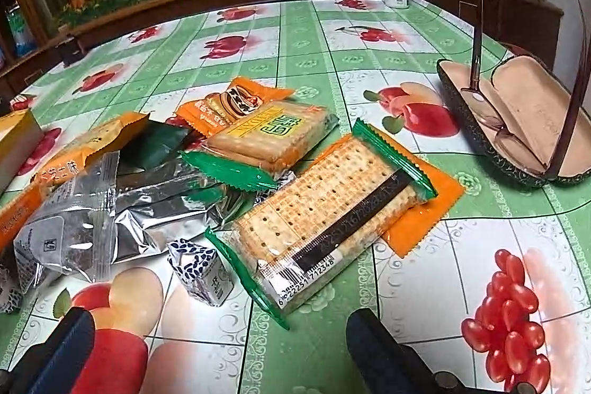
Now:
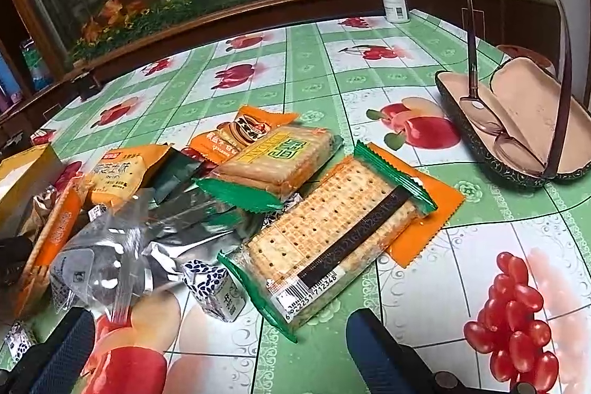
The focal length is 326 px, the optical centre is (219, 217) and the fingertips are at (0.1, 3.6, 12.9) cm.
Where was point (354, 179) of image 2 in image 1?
[353, 159]
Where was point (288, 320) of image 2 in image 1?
[281, 306]
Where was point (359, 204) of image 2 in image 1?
[359, 185]
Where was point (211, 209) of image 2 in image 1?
[193, 182]
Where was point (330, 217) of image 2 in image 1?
[328, 197]
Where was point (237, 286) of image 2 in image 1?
[226, 268]
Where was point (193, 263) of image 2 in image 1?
[179, 243]
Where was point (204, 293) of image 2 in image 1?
[191, 275]
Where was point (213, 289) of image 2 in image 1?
[201, 271]
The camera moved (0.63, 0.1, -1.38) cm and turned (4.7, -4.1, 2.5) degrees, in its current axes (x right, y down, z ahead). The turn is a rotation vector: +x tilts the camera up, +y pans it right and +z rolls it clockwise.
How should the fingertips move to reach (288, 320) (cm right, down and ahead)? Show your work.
In image 1: (281, 306)
Lens distortion: small
Without the rotation = (281, 306) rotated by (-4.7, 4.1, -2.5) degrees = (312, 334)
Shift in x = 312 - 288 = 24 px
Pixels from centre = 312 - 219 = 93 px
Depth = (focal length * move right - pixels from centre * move ahead) / shift = (326 * 0.63 - 93 * (-1.38)) / 24 = (205.38 - (-128.34)) / 24 = 333.72 / 24 = 13.9 cm
Right of the camera ≈ 3.1 cm
Down from the camera ≈ 4.6 cm
Offset = (right, down, depth) - fingertips = (3.1, 4.6, 13.9) - (0.1, 3.6, 12.9) = (3.0, 1.0, 1.0) cm
Would the fingertips close on that exact spot? maybe
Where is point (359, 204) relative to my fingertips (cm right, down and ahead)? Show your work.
In image 1: (359, 185)
Lens distortion: small
Without the rotation = (359, 185) rotated by (-4.7, 4.1, -2.5) degrees = (386, 204)
Shift in x = 386 - 359 = 27 px
Pixels from centre = 386 - 219 = 167 px
Depth = (focal length * move right - pixels from centre * move ahead) / shift = (326 * 0.63 - 167 * (-1.38)) / 27 = (205.38 - (-230.46)) / 27 = 435.84 / 27 = 16.1 cm
Right of the camera ≈ 7.4 cm
Down from the camera ≈ -0.7 cm
Offset = (right, down, depth) - fingertips = (7.4, -0.7, 16.1) - (0.1, 3.6, 12.9) = (7.3, -4.3, 3.2) cm
Would the fingertips close on that exact spot? no
